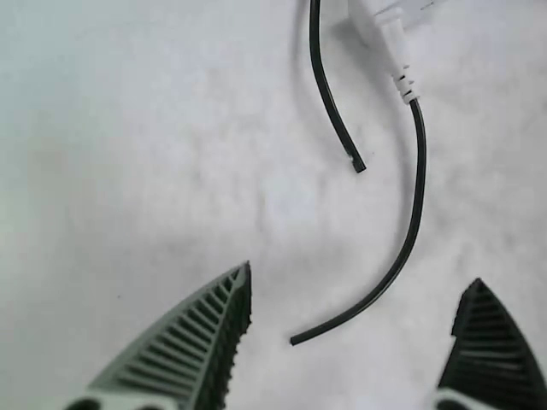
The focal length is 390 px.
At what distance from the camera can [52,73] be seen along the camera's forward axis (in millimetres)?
205

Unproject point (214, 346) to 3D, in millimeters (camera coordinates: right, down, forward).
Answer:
(-13, 32, 87)

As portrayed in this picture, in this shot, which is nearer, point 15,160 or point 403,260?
point 403,260

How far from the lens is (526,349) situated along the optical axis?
84 mm

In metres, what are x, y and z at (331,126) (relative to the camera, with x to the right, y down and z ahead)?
(0.027, -0.038, 0.183)

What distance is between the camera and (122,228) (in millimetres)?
179

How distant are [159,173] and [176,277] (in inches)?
1.98

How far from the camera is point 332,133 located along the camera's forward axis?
0.18 meters

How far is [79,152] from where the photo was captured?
7.54 inches

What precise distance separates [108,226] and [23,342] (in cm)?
6.1

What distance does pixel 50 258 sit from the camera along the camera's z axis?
7.03 inches

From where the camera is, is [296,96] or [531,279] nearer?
[531,279]

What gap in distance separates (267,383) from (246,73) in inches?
5.68

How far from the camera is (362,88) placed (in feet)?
0.61

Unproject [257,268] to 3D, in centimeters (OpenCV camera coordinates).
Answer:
(-0.7, 2.7, 16.9)

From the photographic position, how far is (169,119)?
192 mm

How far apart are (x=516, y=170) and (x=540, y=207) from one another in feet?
0.06

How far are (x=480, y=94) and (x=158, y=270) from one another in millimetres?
169

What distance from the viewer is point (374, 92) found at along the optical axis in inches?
7.31

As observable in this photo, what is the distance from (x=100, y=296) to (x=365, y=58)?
167mm

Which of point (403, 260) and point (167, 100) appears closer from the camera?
point (403, 260)
